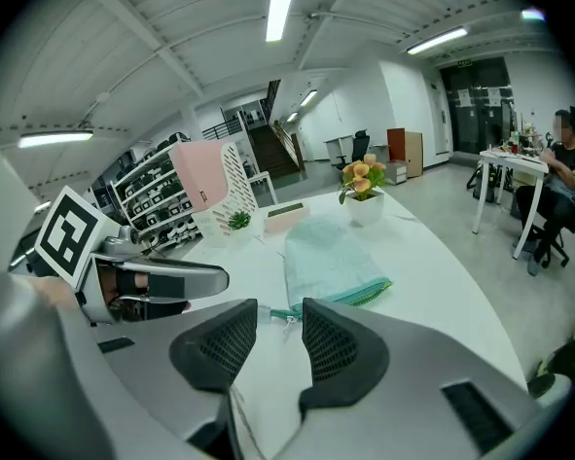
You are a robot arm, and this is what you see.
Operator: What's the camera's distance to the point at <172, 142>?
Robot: Close to 1.94 m.
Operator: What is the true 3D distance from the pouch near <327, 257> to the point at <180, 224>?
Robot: I get 3.43 m.
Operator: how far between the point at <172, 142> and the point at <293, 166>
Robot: It comes to 3.74 m.
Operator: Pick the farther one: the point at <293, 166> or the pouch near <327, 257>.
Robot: The more distant is the point at <293, 166>.
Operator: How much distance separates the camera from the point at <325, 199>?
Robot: Estimated at 0.53 m.
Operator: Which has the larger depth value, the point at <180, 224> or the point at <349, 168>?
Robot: The farther one is the point at <180, 224>.
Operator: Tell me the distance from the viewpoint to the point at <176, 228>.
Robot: I'd estimate 2.67 m.
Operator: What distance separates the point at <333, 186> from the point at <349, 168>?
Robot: My estimate is 3.01 m.
